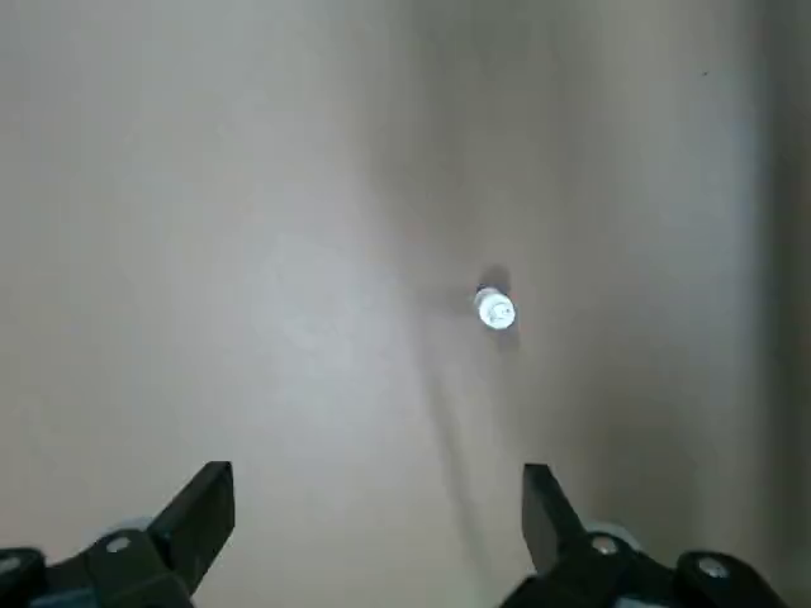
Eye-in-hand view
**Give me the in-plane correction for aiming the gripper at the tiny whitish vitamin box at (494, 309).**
Right by 87 millimetres, up by 10 millimetres

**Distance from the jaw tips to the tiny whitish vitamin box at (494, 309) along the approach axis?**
About 329 millimetres

